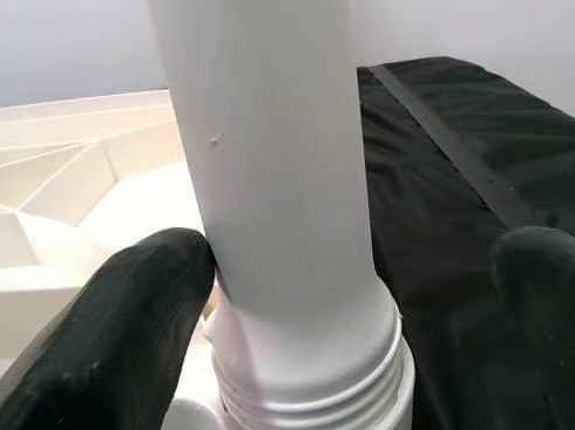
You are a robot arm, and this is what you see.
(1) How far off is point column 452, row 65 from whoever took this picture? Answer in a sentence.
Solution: Point column 452, row 65 lies at roughly 49.4 cm from the camera.
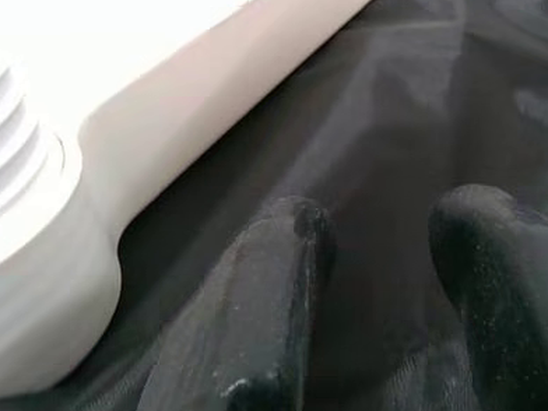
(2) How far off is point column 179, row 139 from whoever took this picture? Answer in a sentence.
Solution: Point column 179, row 139 lies at roughly 13.4 cm from the camera.
